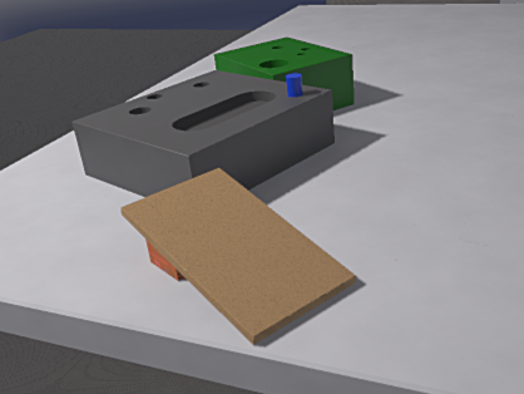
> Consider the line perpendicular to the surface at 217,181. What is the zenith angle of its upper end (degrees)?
14 degrees
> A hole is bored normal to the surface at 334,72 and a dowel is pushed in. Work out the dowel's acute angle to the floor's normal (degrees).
90 degrees
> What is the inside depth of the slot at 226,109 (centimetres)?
1.0 centimeters
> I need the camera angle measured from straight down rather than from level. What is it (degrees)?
64 degrees
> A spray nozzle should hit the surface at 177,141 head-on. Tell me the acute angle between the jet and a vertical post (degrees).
0 degrees
